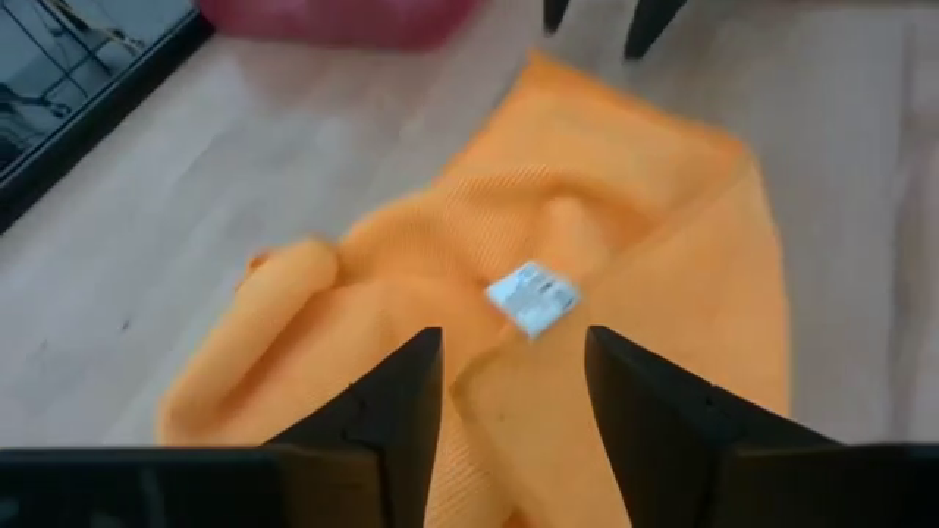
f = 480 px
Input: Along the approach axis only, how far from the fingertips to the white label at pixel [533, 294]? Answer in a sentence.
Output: In the gripper's forward direction, the gap from the tips to the white label at pixel [533, 294] measures 4.9 cm.
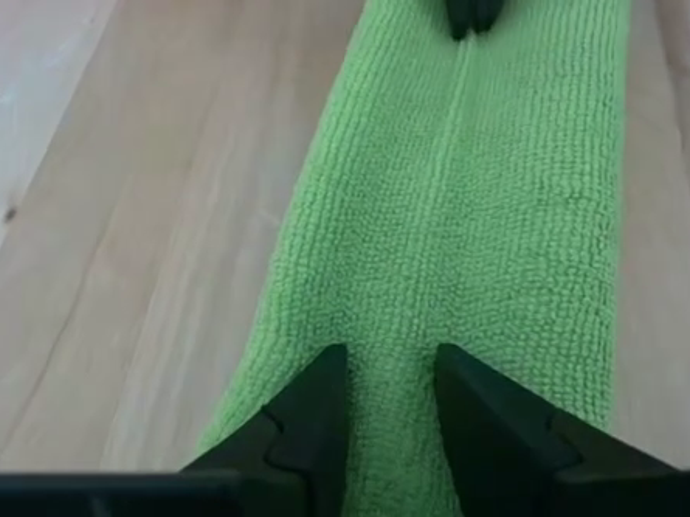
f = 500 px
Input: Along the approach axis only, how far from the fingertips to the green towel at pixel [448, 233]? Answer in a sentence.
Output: In the gripper's forward direction, the gap from the tips to the green towel at pixel [448, 233] measures 2.0 cm.
